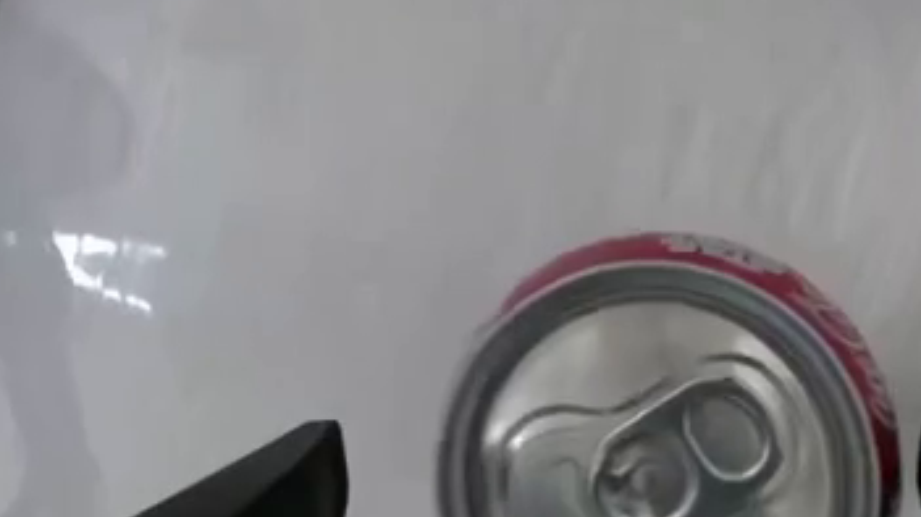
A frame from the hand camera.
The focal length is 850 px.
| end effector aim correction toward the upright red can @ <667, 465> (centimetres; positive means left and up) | [-0.3, 0.4] |
